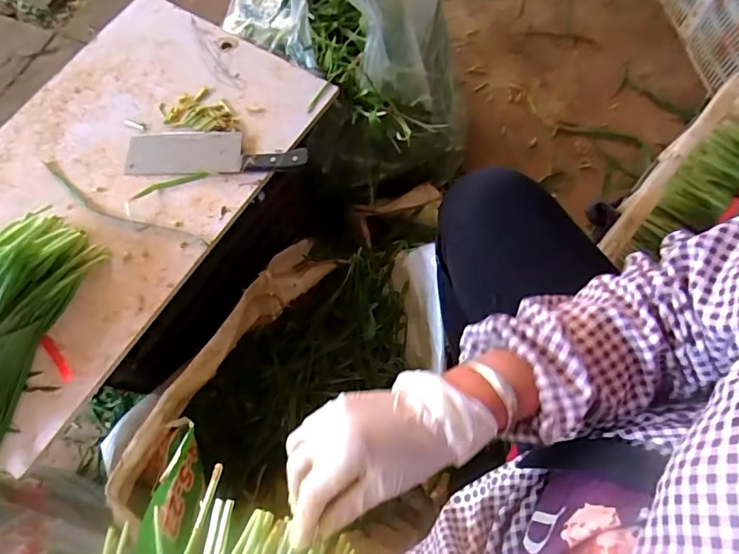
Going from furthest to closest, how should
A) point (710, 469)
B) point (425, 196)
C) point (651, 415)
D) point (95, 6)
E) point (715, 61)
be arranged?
point (95, 6) → point (715, 61) → point (425, 196) → point (651, 415) → point (710, 469)

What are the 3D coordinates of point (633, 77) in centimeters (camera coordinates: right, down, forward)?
(66.2, -50.4, 126.0)

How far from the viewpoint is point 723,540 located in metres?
0.23

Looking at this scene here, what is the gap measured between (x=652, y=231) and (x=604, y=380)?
50.4 cm

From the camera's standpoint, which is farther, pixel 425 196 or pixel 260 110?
pixel 425 196

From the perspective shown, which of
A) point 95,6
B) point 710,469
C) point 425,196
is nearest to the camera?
point 710,469

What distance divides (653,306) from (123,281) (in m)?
0.60

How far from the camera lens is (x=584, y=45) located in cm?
130.6

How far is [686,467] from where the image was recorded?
0.26 m

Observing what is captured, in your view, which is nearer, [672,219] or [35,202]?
[35,202]

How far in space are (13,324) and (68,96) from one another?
41.2 cm

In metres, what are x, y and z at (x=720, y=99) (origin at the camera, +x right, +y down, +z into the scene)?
(0.485, -0.246, 0.700)

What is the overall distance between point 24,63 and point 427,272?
49.91 inches

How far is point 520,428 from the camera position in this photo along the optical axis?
37.9cm

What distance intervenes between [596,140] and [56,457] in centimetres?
134.0

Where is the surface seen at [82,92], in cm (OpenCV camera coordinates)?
(-47.2, -30.4, 76.1)

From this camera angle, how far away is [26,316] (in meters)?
0.57

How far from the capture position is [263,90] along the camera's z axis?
760 millimetres

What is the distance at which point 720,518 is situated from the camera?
0.754 feet

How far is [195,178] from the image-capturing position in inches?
27.21

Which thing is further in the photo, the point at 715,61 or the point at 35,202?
the point at 715,61

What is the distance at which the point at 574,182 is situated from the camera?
1094mm

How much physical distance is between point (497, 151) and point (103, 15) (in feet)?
3.88
